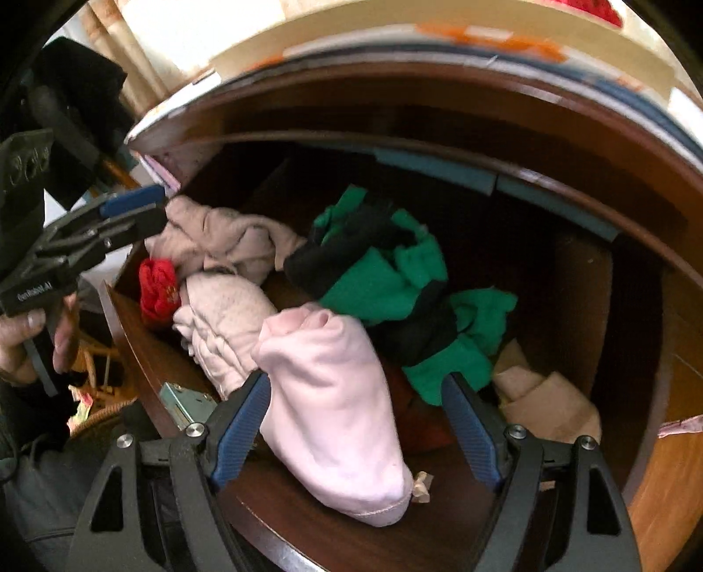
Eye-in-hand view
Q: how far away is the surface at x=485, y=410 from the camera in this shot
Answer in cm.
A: approx. 8.1 cm
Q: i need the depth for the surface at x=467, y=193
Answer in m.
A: approx. 0.246 m
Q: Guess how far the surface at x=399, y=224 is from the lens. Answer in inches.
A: approx. 5.7 in
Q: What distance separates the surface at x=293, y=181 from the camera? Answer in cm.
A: approx. 30.2 cm
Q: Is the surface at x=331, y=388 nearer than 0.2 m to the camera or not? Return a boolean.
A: true
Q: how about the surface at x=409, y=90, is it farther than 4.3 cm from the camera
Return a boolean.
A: true
